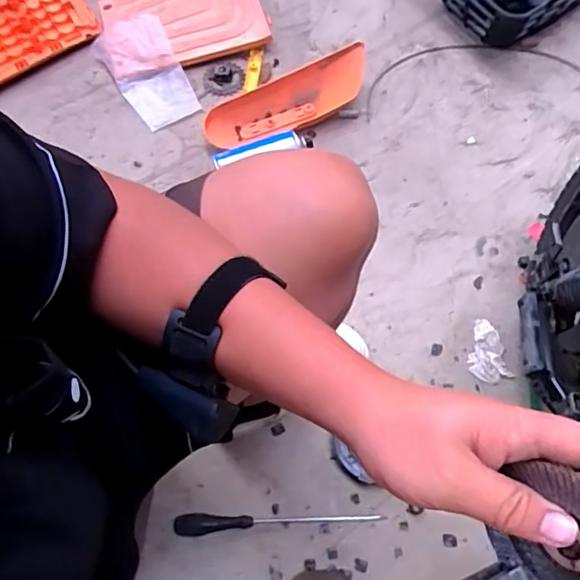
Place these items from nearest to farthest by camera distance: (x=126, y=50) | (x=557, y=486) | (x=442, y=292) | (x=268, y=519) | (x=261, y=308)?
1. (x=557, y=486)
2. (x=261, y=308)
3. (x=268, y=519)
4. (x=442, y=292)
5. (x=126, y=50)

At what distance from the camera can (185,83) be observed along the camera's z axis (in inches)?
45.53

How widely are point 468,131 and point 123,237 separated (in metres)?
0.933

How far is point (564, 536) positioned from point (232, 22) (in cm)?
117.6

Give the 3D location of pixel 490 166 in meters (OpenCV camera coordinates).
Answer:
(0.388, -0.237, 1.071)

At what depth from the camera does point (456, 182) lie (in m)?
1.054

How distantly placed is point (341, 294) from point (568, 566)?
0.248 m

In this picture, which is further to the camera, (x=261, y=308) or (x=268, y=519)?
(x=268, y=519)

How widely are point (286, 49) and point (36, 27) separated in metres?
0.551

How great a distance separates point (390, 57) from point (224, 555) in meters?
1.031

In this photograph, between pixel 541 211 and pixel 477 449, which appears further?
pixel 541 211

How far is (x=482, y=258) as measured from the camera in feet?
3.217

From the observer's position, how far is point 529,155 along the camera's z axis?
106.9 centimetres

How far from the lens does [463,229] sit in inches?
39.71

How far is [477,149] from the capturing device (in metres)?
1.089

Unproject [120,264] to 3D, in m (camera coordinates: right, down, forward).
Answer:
(-0.107, -0.016, 0.341)

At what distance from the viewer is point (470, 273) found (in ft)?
3.183

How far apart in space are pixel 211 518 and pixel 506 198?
30.54 inches

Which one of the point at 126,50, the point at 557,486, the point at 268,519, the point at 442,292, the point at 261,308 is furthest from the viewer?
the point at 126,50

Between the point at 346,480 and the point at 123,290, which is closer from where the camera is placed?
the point at 123,290

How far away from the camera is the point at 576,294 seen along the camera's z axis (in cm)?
57.5

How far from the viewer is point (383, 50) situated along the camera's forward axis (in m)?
1.198

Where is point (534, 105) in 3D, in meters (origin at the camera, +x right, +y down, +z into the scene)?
(0.491, -0.368, 1.121)
